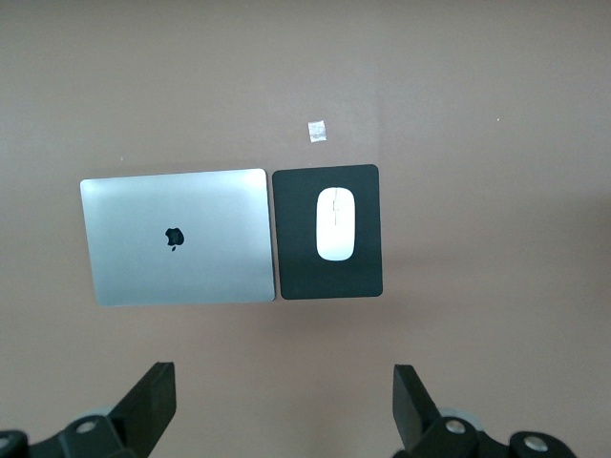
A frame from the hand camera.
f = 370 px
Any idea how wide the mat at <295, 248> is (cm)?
16.1cm.
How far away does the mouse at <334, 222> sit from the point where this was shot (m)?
0.573m.
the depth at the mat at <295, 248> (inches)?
23.0in.
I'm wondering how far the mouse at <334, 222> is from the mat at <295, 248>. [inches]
2.9in.
